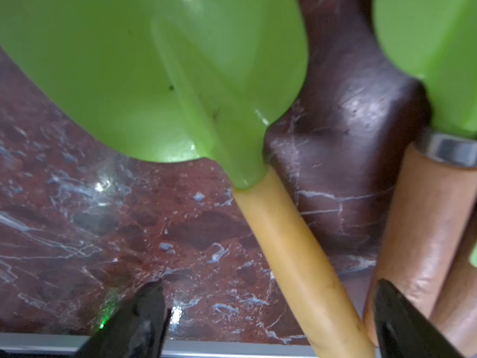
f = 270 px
Describe the move, relative to the hand, that would put the fingertips at the end shovel at (140, 25). In cm, please. Round it. Just the number. Count right and up and forward as positive. Answer: [-3, +8, +2]
Under 3 cm from my fingertips to the yellow handle at (300, 265)? Reply YES or NO. Answer: YES.
